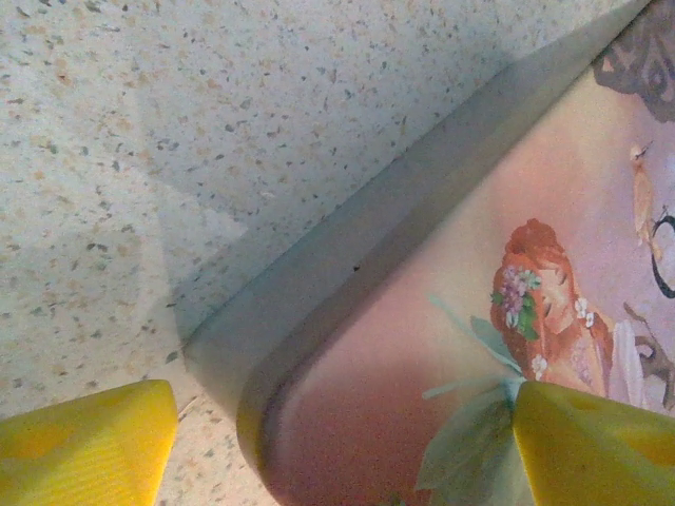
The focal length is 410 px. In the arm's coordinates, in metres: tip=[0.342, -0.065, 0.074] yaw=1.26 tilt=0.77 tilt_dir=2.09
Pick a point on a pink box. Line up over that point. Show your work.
Pink box: at (401, 381)
Going straight down, the gripper lands at: (342, 403)
Error right in the picture ≈ 0.001 m
Error up in the picture ≈ 0.009 m
Picture right, in the arm's axes = (cos(yaw), sin(yaw)) = (cos(1.26), sin(1.26)) = (0.306, 0.952)
Picture up, in the arm's axes = (-sin(yaw), cos(yaw)) = (-0.952, 0.306)
Move = error right * picture right + error up * picture up = 0.001 * (0.306, 0.952) + 0.009 * (-0.952, 0.306) = (-0.008, 0.004) m
New position = tip + move = (0.342, -0.065) + (-0.008, 0.004) = (0.334, -0.061) m
Distance to move = sqrt((-0.008)^2 + 0.004^2) = 0.009 m
Lined up before moving (within 0.02 m)? 0.009 < 0.02, so yes
